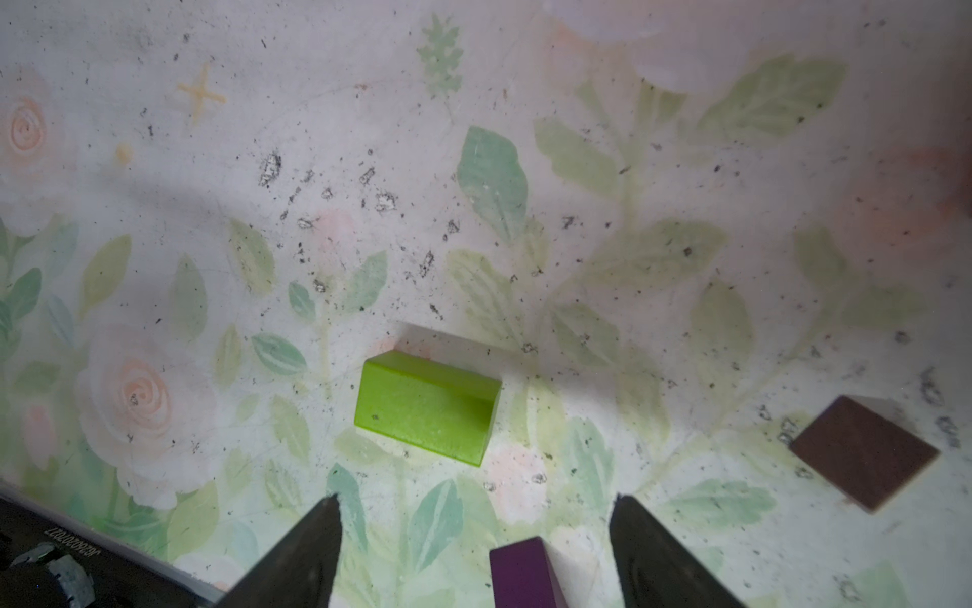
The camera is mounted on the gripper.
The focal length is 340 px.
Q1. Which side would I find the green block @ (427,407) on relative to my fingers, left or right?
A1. Hmm, left.

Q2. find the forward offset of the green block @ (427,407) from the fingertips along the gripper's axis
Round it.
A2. That'd be 0.05 m.

